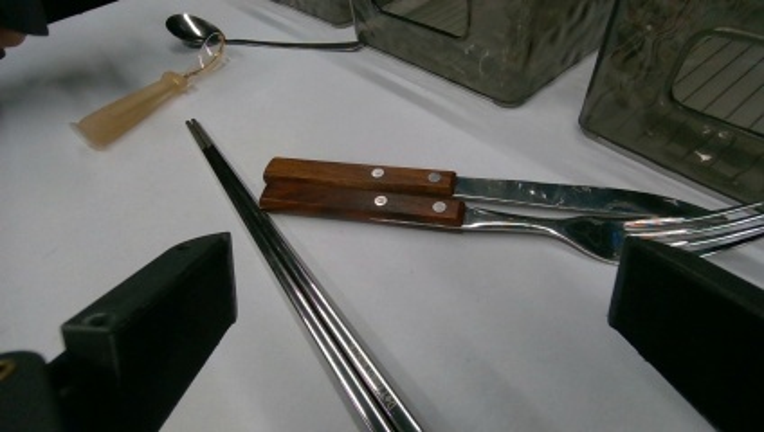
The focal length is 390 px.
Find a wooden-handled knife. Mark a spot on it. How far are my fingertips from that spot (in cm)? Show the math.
Where the fingertips would meet: pixel (412, 239), depth ~ 11.2 cm
Wooden-handled knife: pixel (361, 175), depth ~ 18.9 cm
Ahead = object depth - fingertip depth = 18.9 - 11.2 = 7.7 cm
Right of the fingertips ~ -1.9 cm
Down from the fingertips ~ -2.6 cm
Straight-line distance = sqrt(ahead**2 + right**2 + down**2) = sqrt(7.7**2 + (-1.9)**2 + (-2.6)**2) = 8.3 cm
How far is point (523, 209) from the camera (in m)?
0.17
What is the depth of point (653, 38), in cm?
15.1
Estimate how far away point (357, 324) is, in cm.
15.0
